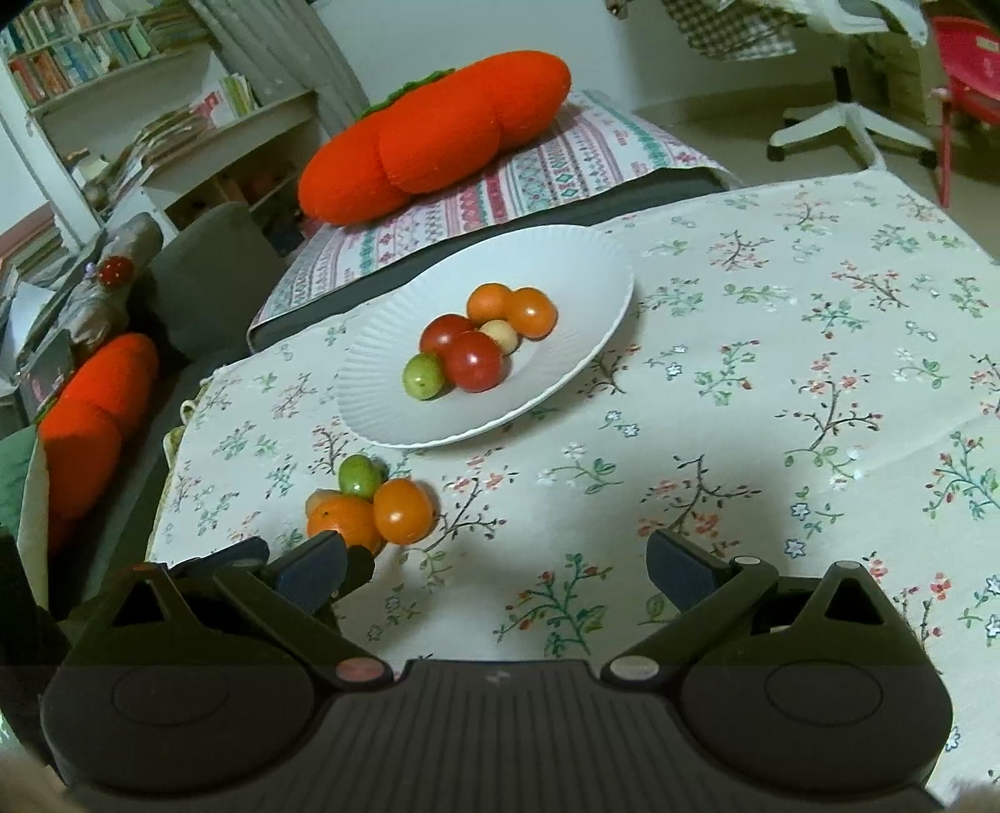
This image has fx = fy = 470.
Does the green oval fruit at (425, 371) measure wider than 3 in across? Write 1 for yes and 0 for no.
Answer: 0
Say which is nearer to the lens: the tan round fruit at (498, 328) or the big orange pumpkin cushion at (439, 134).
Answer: tan round fruit
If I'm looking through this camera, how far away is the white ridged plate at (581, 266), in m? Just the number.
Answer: 0.303
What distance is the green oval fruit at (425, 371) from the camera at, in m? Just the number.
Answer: 0.286
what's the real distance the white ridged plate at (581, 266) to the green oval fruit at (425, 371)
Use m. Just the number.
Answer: 0.128
